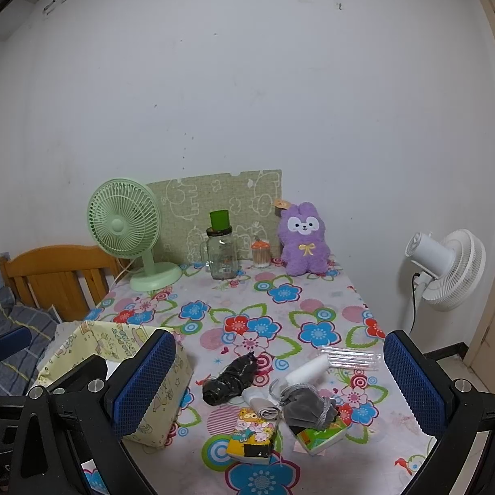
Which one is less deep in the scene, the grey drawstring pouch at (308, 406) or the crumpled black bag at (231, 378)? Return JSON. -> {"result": "grey drawstring pouch"}
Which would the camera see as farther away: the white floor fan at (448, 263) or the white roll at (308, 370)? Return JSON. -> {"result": "white floor fan"}
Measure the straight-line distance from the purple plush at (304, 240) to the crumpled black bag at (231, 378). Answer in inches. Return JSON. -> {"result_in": 17.5}
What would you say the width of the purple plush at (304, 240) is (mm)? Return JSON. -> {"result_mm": 127}
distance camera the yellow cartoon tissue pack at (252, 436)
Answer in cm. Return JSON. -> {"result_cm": 24.3}
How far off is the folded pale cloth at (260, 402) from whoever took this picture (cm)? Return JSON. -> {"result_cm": 26.1}
